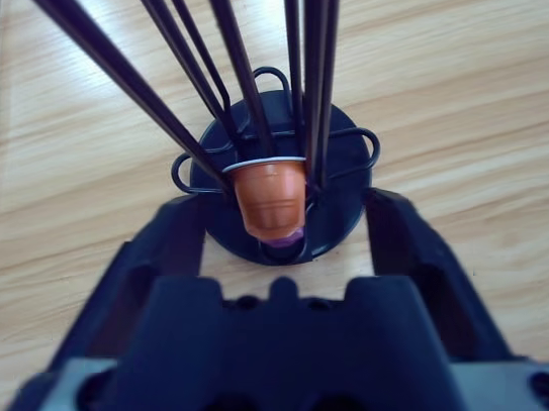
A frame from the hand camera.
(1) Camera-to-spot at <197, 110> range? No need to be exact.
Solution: 8in
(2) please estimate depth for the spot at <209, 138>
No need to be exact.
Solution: 7in
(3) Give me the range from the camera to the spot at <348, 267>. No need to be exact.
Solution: 7in
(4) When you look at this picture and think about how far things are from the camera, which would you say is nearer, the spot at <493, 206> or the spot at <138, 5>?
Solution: the spot at <493, 206>
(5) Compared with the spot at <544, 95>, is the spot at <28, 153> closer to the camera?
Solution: nope
